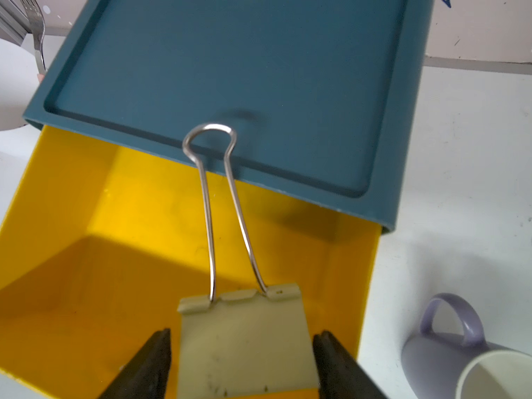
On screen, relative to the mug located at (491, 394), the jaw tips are higher.
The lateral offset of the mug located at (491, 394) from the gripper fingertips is 231 millimeters right.
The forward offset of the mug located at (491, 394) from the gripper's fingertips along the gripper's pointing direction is 61 millimeters.
